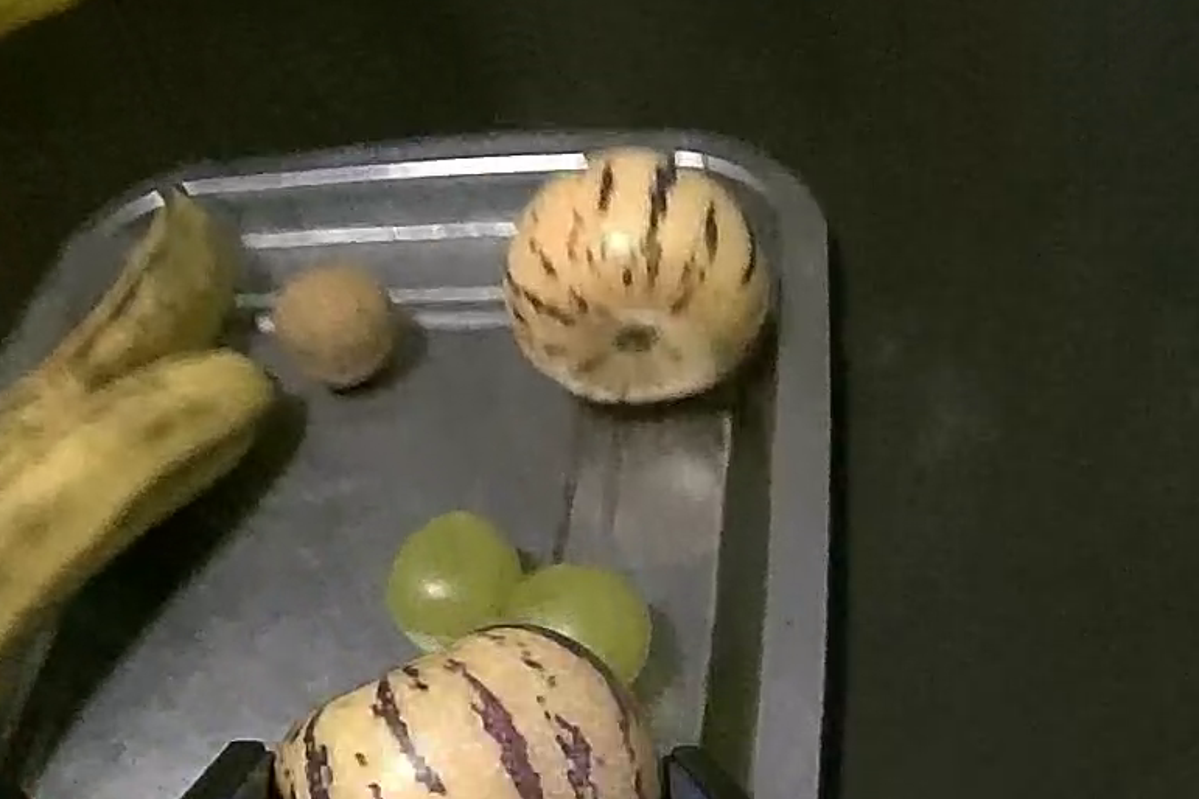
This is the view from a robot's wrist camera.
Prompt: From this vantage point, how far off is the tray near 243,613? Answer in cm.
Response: Approximately 24.3 cm

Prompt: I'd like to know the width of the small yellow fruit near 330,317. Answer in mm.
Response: Approximately 29 mm

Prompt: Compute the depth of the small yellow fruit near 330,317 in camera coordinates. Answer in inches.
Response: Approximately 10.2 in

